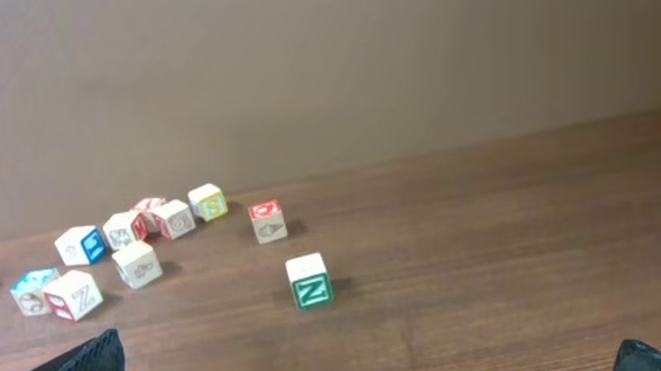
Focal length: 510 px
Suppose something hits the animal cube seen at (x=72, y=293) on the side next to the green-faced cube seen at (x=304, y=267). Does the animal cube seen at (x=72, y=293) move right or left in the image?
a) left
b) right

a)

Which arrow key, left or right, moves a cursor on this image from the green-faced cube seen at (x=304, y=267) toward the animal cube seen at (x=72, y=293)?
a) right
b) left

b)

